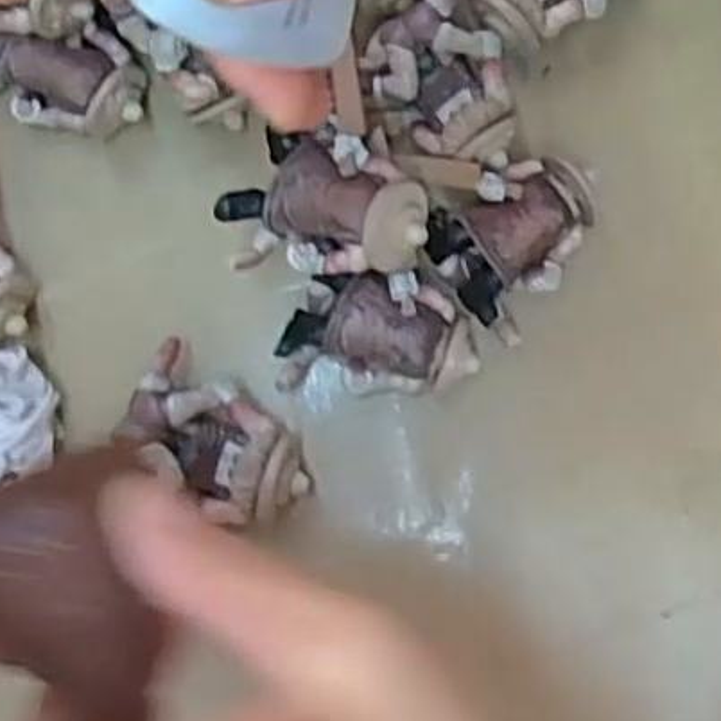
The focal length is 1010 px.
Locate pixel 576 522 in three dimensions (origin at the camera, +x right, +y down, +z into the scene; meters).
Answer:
(0.070, 0.051, 0.323)

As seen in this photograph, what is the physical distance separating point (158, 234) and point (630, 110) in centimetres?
16.6

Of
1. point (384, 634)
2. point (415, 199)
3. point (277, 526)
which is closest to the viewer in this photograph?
point (384, 634)

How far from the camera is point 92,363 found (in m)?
0.35

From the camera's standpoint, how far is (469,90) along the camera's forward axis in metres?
0.32

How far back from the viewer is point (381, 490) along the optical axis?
1.079 feet

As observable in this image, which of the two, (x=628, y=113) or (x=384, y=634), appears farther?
(x=628, y=113)

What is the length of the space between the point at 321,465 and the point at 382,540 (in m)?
0.03

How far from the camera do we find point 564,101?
13.18 inches

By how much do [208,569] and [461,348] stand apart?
0.13 meters

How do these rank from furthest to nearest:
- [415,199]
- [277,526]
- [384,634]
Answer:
[277,526]
[415,199]
[384,634]

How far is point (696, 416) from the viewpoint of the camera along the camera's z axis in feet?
1.06

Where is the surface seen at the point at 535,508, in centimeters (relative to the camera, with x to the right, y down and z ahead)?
(5.7, 4.7, 32.5)

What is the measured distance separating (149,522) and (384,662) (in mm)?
58

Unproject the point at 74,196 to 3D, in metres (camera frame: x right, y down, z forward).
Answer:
(-0.096, -0.057, 0.348)

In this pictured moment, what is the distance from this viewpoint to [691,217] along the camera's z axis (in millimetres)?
328

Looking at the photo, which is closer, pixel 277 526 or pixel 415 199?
pixel 415 199

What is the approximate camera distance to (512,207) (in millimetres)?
311

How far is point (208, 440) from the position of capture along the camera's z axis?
12.58 inches

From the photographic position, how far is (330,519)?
327mm

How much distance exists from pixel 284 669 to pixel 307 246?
13.5 cm

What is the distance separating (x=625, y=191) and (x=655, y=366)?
60mm
